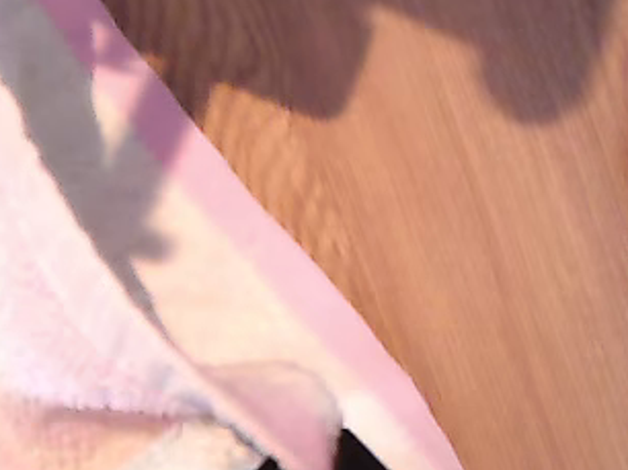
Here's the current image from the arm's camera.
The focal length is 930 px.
1. Is the spot at pixel (x=388, y=263) further back in the scene than the spot at pixel (x=3, y=407)?
Yes.
2. How far from the camera would you say the spot at pixel (x=347, y=210) is? Answer in mm.
That's 221 mm.
3. How far back from the lens is the spot at pixel (x=446, y=241)? Answer in mm.
Roughly 227 mm.
4. In three-dimensional space, how far apart are the spot at pixel (x=237, y=29) and the spot at pixel (x=386, y=171)? Answer in mm.
Approximately 50 mm.
5. Is the gap between the camera and the spot at pixel (x=237, y=29) smaller than 410 mm?
Yes.
